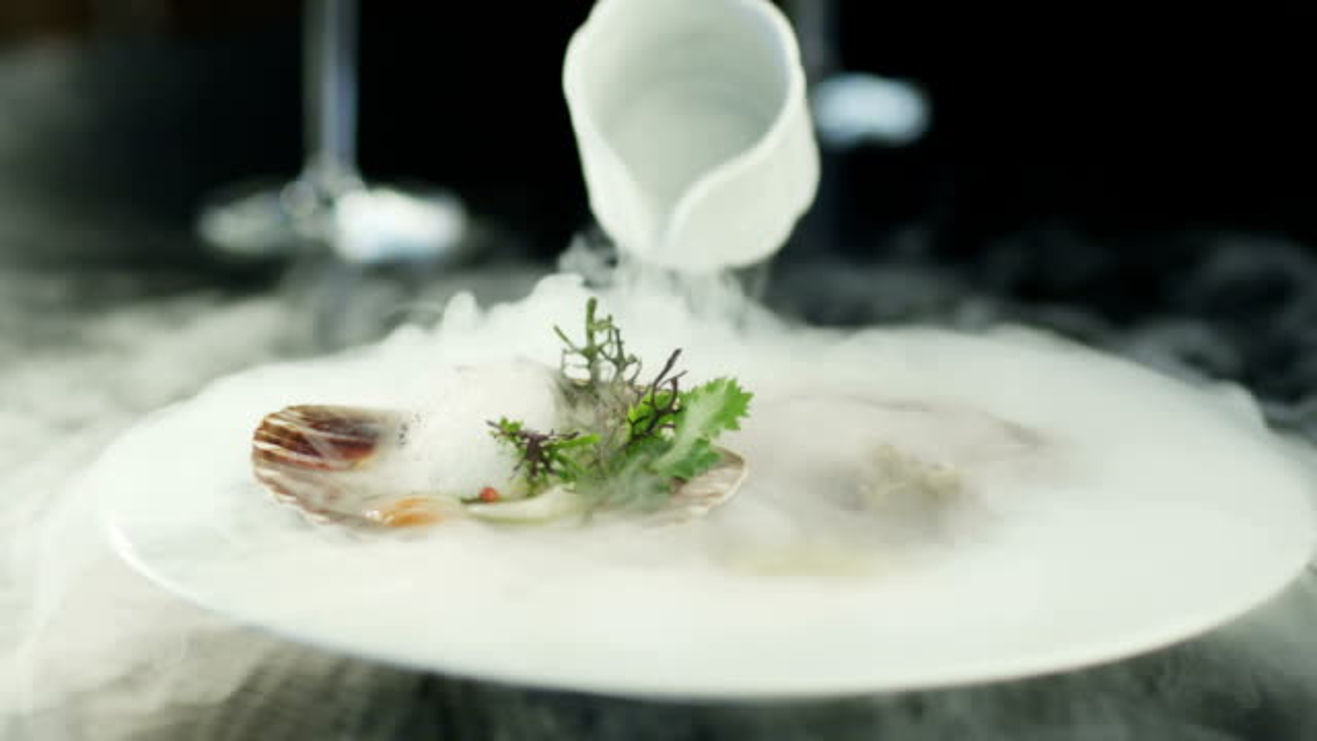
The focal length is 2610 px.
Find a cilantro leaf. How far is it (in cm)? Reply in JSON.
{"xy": [702, 427], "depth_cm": 62.6}
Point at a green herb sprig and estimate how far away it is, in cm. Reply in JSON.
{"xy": [624, 425], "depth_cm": 63.8}
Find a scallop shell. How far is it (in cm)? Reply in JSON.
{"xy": [363, 439], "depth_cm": 65.3}
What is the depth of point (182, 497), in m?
0.612
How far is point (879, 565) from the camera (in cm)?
58.2
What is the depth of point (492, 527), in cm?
59.2
